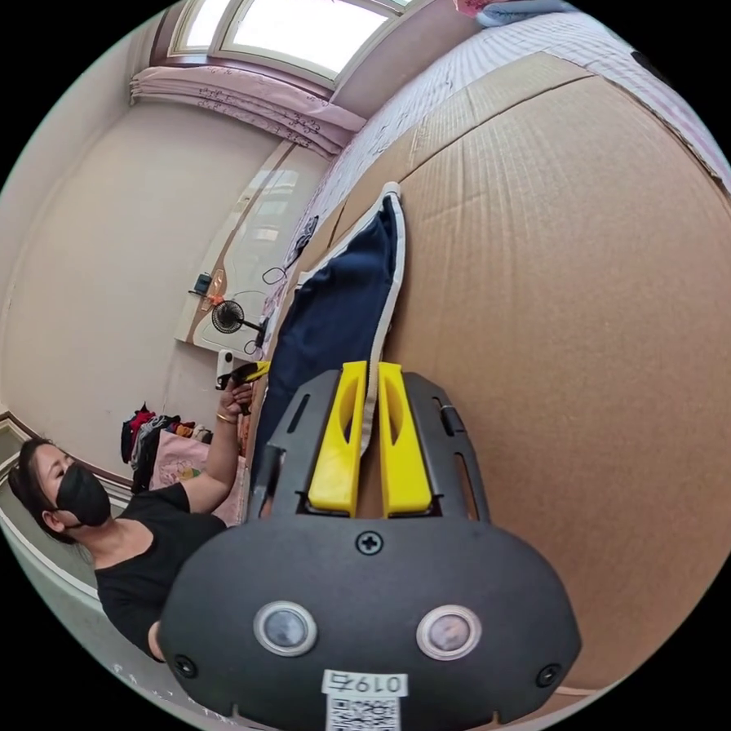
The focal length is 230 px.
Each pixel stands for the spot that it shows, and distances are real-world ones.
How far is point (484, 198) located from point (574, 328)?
171 mm

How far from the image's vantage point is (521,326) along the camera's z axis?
0.426 feet

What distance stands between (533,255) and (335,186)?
1629mm

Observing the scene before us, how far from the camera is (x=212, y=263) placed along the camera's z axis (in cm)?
163.8

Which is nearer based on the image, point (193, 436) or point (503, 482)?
point (503, 482)

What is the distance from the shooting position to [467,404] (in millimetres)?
151

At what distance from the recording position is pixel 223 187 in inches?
67.45

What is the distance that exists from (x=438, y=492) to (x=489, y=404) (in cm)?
9.8

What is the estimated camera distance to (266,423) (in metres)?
0.700

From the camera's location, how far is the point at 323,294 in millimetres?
509

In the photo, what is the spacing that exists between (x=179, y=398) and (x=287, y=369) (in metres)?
1.771

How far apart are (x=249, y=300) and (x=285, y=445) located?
195.4 centimetres

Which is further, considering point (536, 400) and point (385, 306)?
point (385, 306)

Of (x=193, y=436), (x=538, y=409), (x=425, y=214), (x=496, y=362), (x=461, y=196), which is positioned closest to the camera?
(x=538, y=409)

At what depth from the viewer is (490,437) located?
0.424ft

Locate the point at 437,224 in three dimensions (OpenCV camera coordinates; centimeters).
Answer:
(8.6, -16.8, 23.6)

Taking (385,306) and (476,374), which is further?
(385,306)

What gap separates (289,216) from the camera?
6.253ft

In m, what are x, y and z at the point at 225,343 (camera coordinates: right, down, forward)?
(-1.137, -0.176, 1.659)

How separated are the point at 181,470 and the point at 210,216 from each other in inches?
89.01

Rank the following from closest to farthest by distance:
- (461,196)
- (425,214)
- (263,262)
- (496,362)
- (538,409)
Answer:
1. (538,409)
2. (496,362)
3. (461,196)
4. (425,214)
5. (263,262)

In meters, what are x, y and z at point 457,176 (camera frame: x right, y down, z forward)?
(0.119, -0.247, 0.224)

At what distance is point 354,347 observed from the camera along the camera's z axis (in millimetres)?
310
